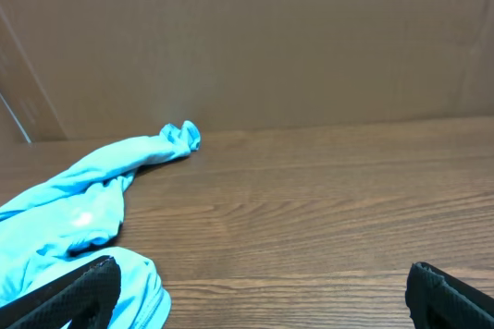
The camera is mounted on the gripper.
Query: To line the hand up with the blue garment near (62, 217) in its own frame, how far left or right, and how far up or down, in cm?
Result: 25.4 to the left; 14.8 down
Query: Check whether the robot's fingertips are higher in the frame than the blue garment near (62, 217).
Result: no
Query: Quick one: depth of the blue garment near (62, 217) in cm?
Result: 37.2
